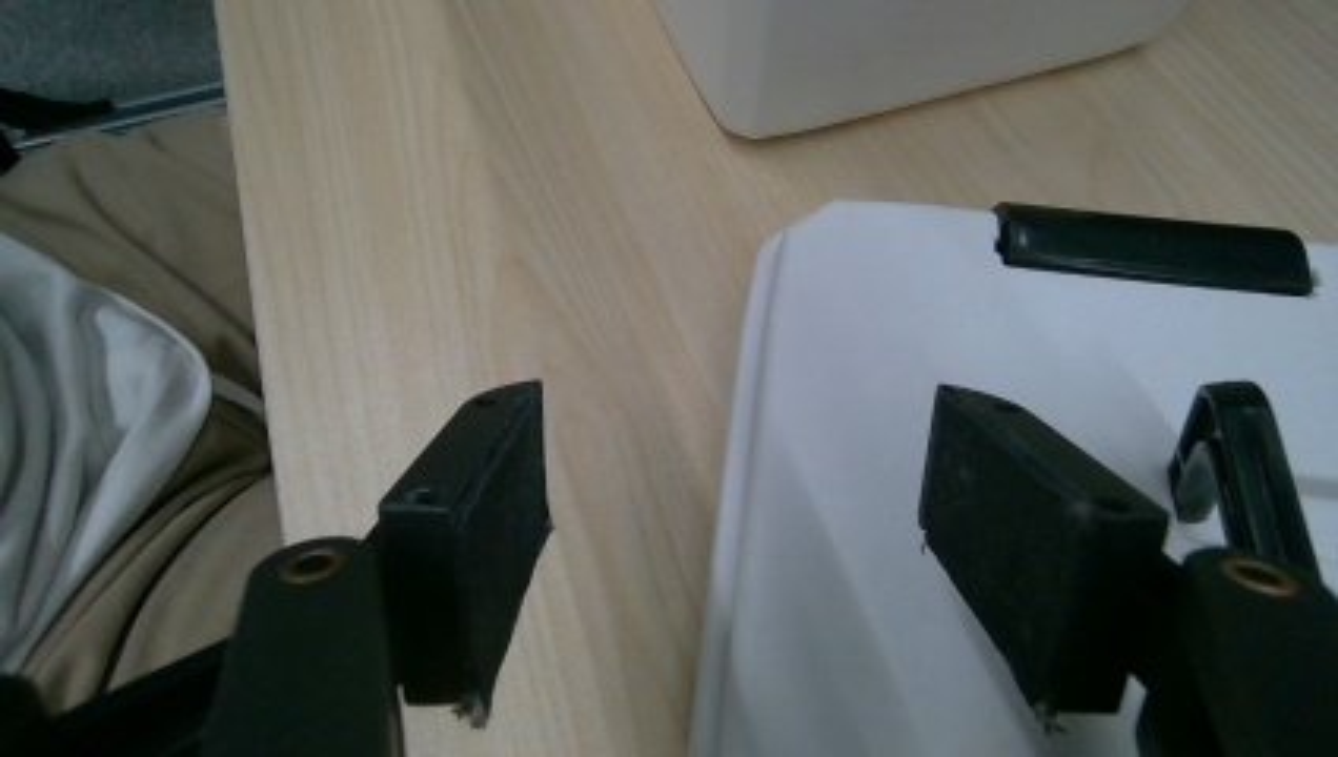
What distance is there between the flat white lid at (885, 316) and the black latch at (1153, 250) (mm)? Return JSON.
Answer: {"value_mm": 66}
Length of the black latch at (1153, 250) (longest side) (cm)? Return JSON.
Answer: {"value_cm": 6.9}
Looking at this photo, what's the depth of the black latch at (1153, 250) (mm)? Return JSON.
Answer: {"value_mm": 158}
